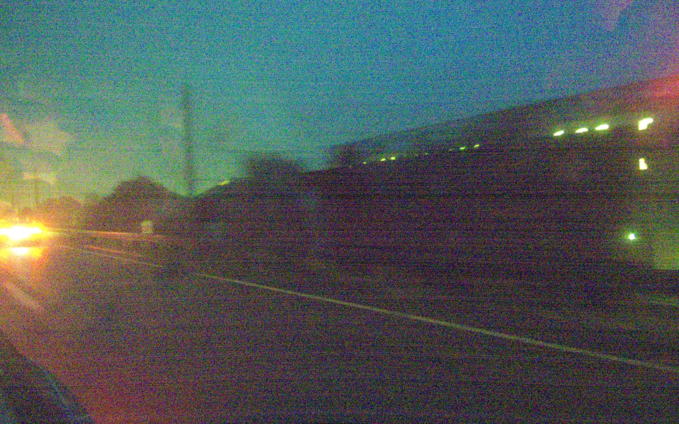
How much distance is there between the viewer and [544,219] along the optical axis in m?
5.34

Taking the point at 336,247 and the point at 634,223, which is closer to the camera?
the point at 634,223

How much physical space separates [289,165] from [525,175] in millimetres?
5935

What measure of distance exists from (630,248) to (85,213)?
28023 mm

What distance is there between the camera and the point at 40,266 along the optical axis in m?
11.1

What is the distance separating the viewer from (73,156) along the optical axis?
11.6ft

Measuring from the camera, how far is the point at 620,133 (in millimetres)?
4721

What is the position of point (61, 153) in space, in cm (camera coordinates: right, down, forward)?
(-276, -56, 356)

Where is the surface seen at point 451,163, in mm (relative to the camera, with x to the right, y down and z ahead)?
(2077, -806, 6228)

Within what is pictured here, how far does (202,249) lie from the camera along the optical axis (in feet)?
43.7

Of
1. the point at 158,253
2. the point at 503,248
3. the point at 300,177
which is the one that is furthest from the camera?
the point at 158,253

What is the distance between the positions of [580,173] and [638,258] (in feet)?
4.22

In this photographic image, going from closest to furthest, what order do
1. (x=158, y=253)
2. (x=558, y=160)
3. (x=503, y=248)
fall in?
(x=558, y=160), (x=503, y=248), (x=158, y=253)

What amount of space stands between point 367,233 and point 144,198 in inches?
529

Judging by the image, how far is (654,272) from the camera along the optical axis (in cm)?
415

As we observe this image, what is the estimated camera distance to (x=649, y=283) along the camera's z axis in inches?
168

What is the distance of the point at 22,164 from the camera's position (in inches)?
138

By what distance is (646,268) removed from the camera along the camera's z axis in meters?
4.25

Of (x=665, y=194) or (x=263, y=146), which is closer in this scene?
(x=665, y=194)

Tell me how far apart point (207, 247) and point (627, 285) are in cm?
996

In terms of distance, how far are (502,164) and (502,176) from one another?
0.64 ft

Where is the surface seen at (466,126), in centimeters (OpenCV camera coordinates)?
(247, -153, 657)

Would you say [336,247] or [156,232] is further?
[156,232]
